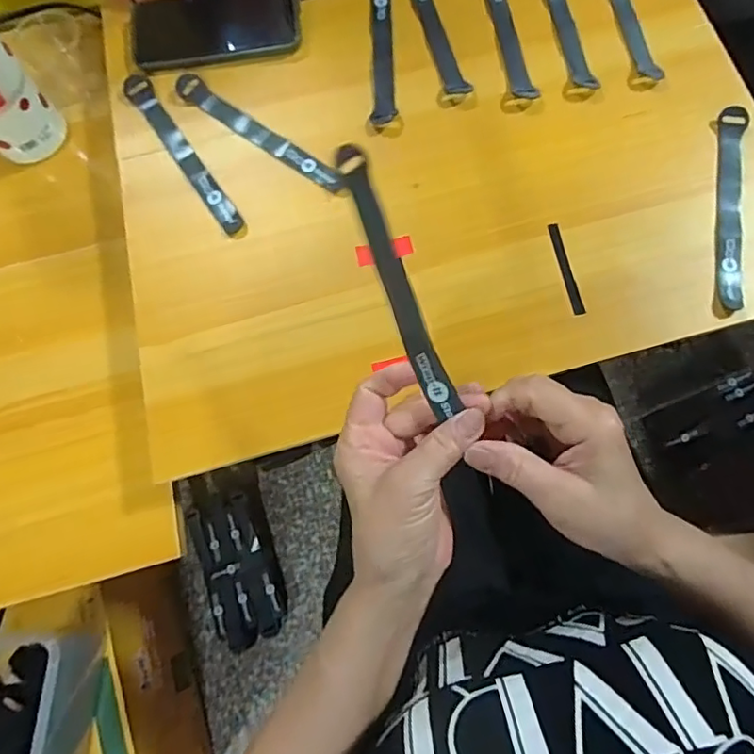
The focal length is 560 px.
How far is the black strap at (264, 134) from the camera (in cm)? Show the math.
Opposite edges: (177, 80), (341, 191)
Actual size ≈ 18.6 cm
Size in the image = √((341 - 177)² + (191 - 80)²) = 198 px
Distance from the camera = focal length × actual size / size in the image = 560 × 18.6 / 198 = 52.6 cm
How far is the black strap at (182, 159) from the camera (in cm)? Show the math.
Opposite edges: (128, 75), (238, 236)
Actual size ≈ 18.1 cm
Size in the image = √((238 - 128)² + (236 - 75)²) = 195 px
Distance from the camera = focal length × actual size / size in the image = 560 × 18.1 / 195 = 52.0 cm
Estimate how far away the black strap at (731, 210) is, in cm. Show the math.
Opposite edges: (733, 106), (730, 314)
Actual size ≈ 18.2 cm
Size in the image = √((733 - 730)² + (314 - 106)²) = 208 px
Distance from the camera = focal length × actual size / size in the image = 560 × 18.2 / 208 = 49.0 cm
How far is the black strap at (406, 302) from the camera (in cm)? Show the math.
Opposite edges: (342, 145), (450, 418)
Actual size ≈ 17.4 cm
Size in the image = √((450 - 342)² + (418 - 145)²) = 294 px
Distance from the camera = focal length × actual size / size in the image = 560 × 17.4 / 294 = 33.1 cm
